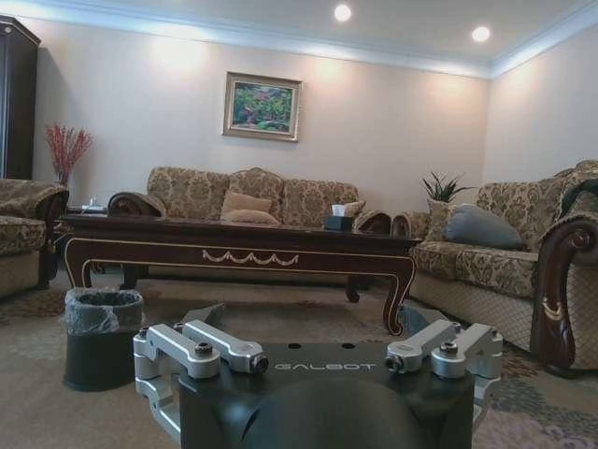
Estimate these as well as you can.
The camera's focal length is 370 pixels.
<question>Estimate the real-world distance between point (279, 76) and point (192, 36).</question>
<answer>Around 3.2 feet, point to point.</answer>
<question>If you measured from the camera, would point (65, 411) or point (279, 76) be closer?</question>
<answer>The closer one is point (65, 411).</answer>
<question>Estimate how far point (469, 54) lies from point (185, 16) in the physical scene.</question>
<answer>Roughly 10.2 feet.</answer>
<question>What's the depth to point (185, 16)?</question>
<answer>Maybe 12.1 feet.</answer>
<question>how far point (65, 411) from point (400, 27)</question>
<answer>approx 13.1 feet</answer>
<question>I'd like the distance from the camera to point (262, 28).</question>
<answer>12.5 feet from the camera.</answer>
<question>What's the depth to point (469, 54)?</question>
<answer>Maybe 13.4 feet.</answer>
